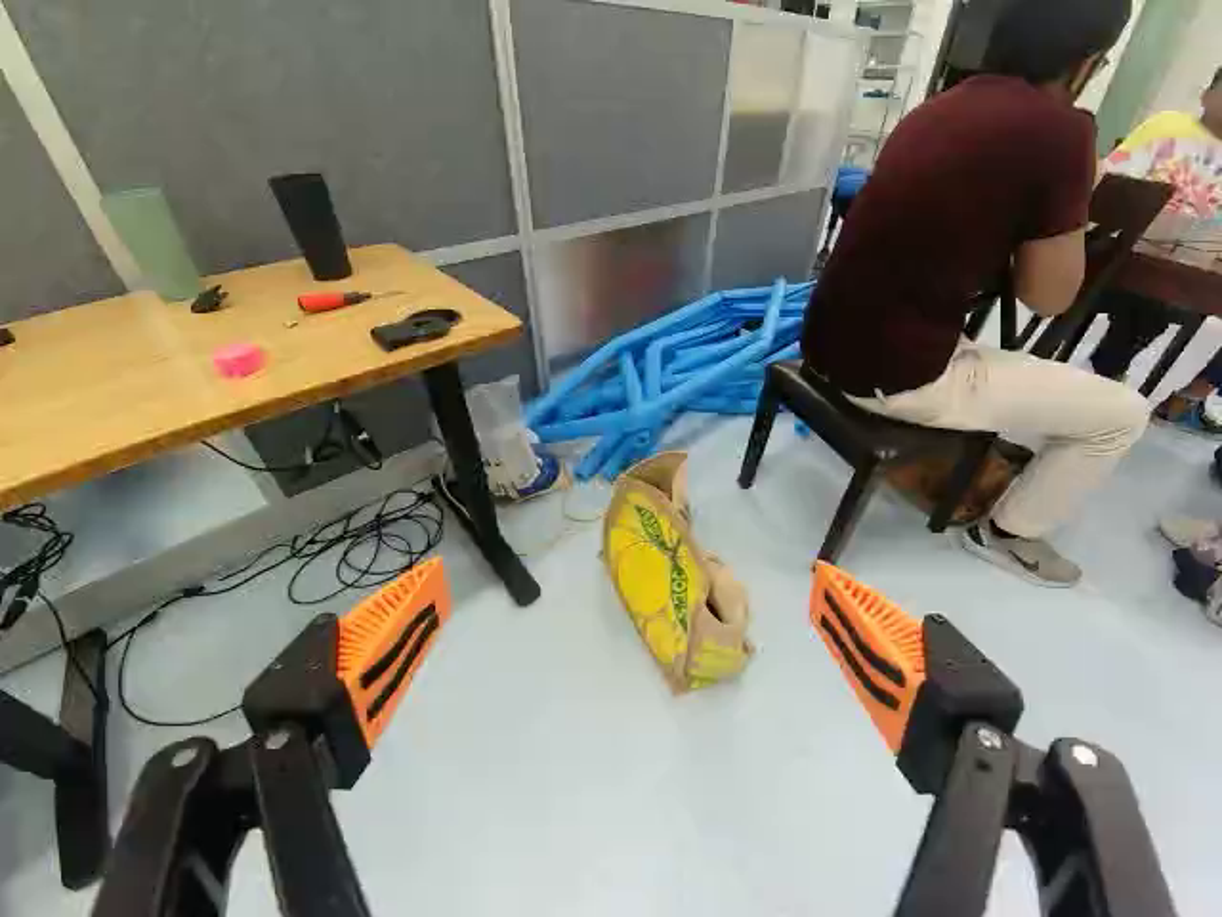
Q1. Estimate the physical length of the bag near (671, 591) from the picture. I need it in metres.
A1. 0.503 metres

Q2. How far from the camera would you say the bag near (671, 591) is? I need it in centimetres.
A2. 101.0 centimetres

